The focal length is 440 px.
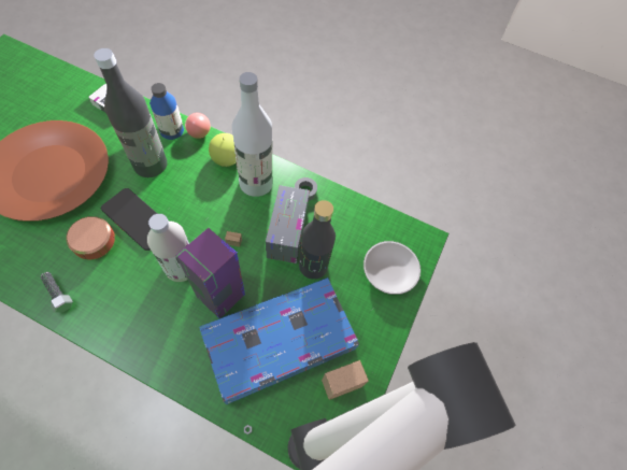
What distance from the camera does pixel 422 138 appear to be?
2.272 metres

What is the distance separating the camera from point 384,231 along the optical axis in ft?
3.126

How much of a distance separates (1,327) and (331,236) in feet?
5.220

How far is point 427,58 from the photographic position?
2.551 meters

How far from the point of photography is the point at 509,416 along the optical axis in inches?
11.49

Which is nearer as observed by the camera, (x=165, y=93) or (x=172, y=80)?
(x=165, y=93)

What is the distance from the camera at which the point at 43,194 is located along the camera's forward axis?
3.049 feet

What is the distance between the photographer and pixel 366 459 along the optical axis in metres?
0.284

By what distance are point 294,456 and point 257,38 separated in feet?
7.805

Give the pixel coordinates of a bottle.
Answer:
(166, 112)

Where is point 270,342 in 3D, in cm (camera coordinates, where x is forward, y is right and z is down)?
(78.1, -7.7, 19.4)

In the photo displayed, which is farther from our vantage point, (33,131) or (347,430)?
(33,131)

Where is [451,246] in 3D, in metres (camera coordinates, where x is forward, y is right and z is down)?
(1.989, 0.623, 0.054)

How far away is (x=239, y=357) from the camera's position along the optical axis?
76.5cm

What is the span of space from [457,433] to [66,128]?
3.421 ft

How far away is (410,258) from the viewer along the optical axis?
0.910m

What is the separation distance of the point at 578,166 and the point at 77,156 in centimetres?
228.4

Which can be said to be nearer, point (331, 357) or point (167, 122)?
point (331, 357)

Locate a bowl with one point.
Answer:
(392, 267)

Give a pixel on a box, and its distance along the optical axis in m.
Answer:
[344,380], 0.734 m
